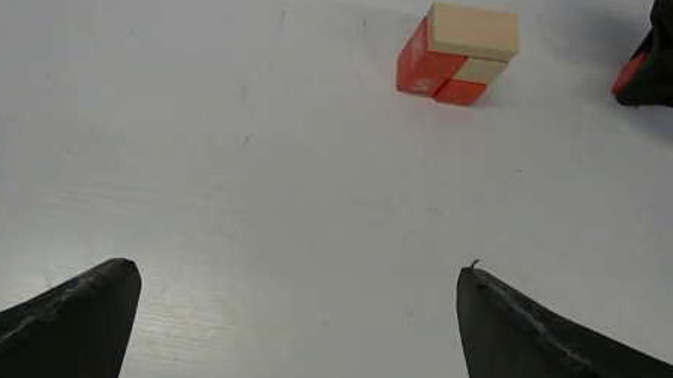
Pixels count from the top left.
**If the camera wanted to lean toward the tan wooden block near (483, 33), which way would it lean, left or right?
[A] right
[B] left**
[A] right

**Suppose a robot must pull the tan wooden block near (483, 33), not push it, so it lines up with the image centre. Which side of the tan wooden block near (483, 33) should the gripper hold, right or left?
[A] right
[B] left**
[B] left

